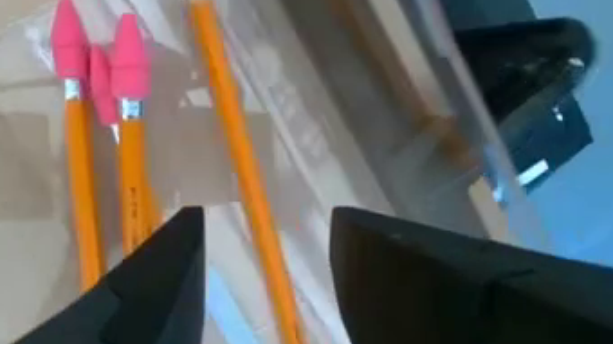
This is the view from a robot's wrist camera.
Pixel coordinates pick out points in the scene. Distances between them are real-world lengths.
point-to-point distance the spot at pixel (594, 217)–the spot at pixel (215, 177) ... 0.804 metres.
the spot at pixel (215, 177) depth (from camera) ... 0.198 metres.
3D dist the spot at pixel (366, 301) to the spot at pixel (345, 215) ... 0.019 metres.
